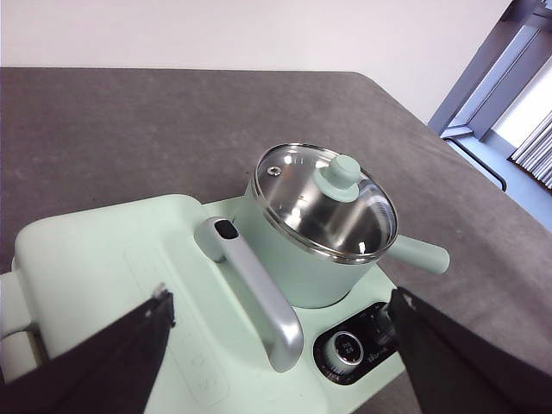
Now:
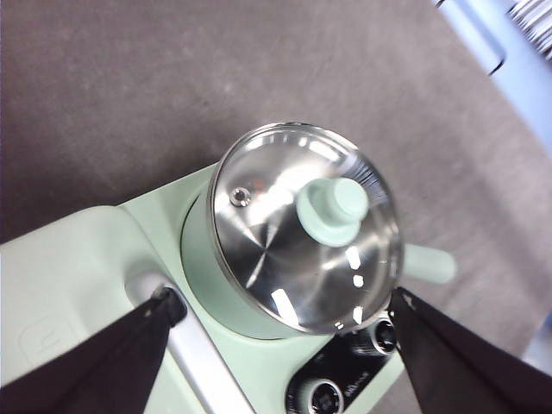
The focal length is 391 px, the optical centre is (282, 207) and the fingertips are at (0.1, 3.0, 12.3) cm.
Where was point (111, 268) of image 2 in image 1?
[185, 225]
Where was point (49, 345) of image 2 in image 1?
[143, 259]
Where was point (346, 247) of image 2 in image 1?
[355, 204]
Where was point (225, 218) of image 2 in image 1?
[265, 181]
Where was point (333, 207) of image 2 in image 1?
[336, 167]
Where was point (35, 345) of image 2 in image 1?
[134, 258]
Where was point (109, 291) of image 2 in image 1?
[183, 236]
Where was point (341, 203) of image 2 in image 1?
[341, 163]
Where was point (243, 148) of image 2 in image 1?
[275, 152]
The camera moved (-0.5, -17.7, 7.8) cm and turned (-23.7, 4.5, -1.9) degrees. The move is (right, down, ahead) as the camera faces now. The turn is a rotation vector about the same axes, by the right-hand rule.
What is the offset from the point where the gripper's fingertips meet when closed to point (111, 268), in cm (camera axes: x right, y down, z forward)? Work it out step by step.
Same point in image 1: (185, 225)
Lens distortion: small
Without the rotation = (185, 225) rotated by (23.7, -4.5, 1.9) degrees = (145, 50)
Shift in y = 50 − 268 = -218 px
Pixels from centre = 50 − 207 = -157 px
Depth = (focal length × move down − pixels from centre × move ahead) ÷ shift = (391 × (-17.7) − (-157) × 7.8) ÷ (-218) = (-6920.7 − (-1224.6)) ÷ (-218) = -5696.1 ÷ (-218) = 26.1 cm
Right of the camera = (x − centre x) × depth ÷ focal length = (111 − 282) × 26.1 ÷ 391 = -11.4 cm
Down from the camera = (y − centre y) × depth ÷ focal length = (268 − 207) × 26.1 ÷ 391 = 4.1 cm
Offset = (right, down, depth) − fingertips = (-11.4, 4.1, 26.1) − (0.1, 3.0, 12.3) = (-11.5, 1.1, 13.8) cm
Would closing now pinch that exact spot? no
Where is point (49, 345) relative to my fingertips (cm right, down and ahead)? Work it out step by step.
Same point in image 1: (143, 259)
Lens distortion: small
Without the rotation = (143, 259) rotated by (23.7, -4.5, 1.9) degrees = (102, 87)
Shift in y = 87 − 345 = -258 px
Pixels from centre = 87 − 207 = -120 px
Depth = (focal length × move down − pixels from centre × move ahead) ÷ shift = (391 × (-17.7) − (-120) × 7.8) ÷ (-258) = (-6920.7 − (-936)) ÷ (-258) = -5984.7 ÷ (-258) = 23.2 cm
Right of the camera = (x − centre x) × depth ÷ focal length = (49 − 282) × 23.2 ÷ 391 = -13.8 cm
Down from the camera = (y − centre y) × depth ÷ focal length = (345 − 207) × 23.2 ÷ 391 = 8.2 cm
Offset = (right, down, depth) − fingertips = (-13.8, 8.2, 23.2) − (0.1, 3.0, 12.3) = (-13.9, 5.2, 10.9) cm
Would closing now pinch that exact spot? no
